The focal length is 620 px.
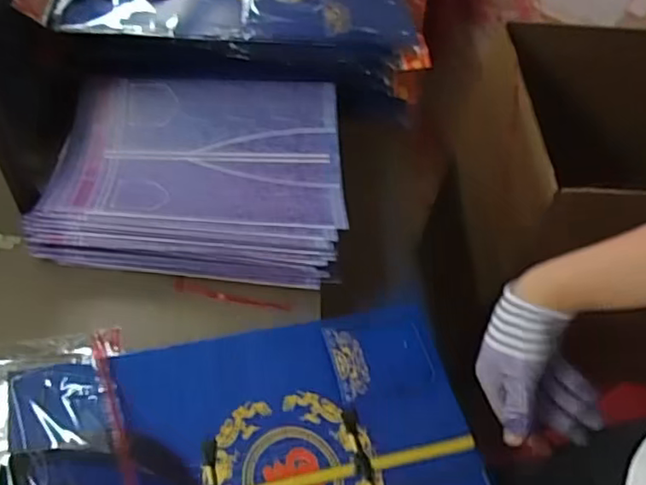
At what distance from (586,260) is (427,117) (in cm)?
121.0

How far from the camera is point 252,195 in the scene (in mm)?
635

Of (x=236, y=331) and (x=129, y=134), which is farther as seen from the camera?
(x=129, y=134)

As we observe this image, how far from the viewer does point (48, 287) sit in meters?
0.60

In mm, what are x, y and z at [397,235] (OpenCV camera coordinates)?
(201, -20, 1684)

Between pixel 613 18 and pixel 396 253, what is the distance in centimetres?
153.2

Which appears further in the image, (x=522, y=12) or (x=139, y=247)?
(x=522, y=12)

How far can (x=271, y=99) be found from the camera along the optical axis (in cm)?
70.2

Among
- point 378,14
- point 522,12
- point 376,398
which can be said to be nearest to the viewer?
point 376,398

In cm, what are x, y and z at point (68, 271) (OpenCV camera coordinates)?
(-25.3, 2.9, 60.7)

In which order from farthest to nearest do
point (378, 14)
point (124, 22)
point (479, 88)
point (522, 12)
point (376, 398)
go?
point (522, 12), point (479, 88), point (378, 14), point (124, 22), point (376, 398)

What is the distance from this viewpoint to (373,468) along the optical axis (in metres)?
0.52

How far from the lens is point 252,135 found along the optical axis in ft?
2.25

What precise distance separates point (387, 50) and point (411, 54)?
0.091 feet

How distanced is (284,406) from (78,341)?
0.20 metres

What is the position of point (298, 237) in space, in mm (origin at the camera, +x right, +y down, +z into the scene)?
(-24, -4, 594)

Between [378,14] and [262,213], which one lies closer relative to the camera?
[262,213]

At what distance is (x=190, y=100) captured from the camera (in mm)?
696

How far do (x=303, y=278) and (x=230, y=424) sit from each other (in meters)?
0.15

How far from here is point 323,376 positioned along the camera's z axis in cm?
56.7

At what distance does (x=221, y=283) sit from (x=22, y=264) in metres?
0.20

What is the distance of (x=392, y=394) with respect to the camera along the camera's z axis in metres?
0.57

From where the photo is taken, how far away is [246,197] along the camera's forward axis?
0.63 metres
